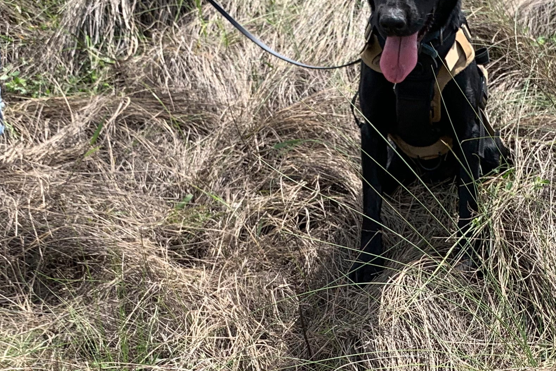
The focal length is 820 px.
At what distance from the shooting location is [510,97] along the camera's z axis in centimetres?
294

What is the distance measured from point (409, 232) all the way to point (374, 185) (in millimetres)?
236

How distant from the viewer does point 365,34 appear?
9.56 feet

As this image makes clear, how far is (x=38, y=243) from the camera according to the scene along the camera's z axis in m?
2.74

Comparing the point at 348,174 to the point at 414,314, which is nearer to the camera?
the point at 414,314

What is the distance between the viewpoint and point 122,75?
11.6 feet

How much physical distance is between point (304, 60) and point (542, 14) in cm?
103

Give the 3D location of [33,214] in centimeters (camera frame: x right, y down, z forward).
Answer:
(-81, 10, 283)

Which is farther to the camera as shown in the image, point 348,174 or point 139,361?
point 348,174

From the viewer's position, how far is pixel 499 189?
8.31 feet

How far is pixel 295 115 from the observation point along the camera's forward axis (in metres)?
3.06

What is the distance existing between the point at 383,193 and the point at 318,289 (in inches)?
15.9

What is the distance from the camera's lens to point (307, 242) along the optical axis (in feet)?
8.79

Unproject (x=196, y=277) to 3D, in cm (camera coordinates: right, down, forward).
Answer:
(-25, 28, 257)

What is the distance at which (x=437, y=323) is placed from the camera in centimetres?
224

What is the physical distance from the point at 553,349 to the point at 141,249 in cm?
136

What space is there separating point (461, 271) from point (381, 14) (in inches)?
30.6

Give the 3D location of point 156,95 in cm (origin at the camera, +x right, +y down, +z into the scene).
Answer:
(-48, -36, 334)

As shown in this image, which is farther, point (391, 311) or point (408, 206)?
point (408, 206)

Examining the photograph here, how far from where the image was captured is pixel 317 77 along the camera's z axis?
3296mm

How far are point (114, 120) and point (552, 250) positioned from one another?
1754 mm
